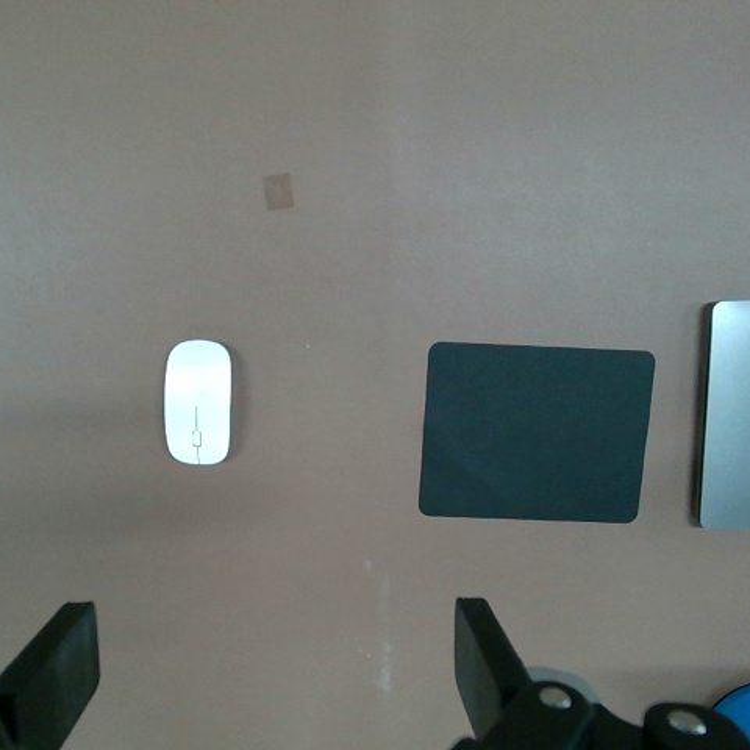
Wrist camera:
**Question:** How much does the wrist need to advance for the fingertips to be even with the mouse at pixel (199, 366), in cm? Return JSON.
**Answer:** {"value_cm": 37.2}

**Question:** Is the target, the mouse at pixel (199, 366), left or right of where the fingers are? Return JSON.
**Answer:** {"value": "left"}

**Question:** How far up or down in the gripper frame must the TCP shift to be aligned with the mouse at pixel (199, 366), in cm? Return JSON. Count up as positive.
**Answer:** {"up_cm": 4.3}

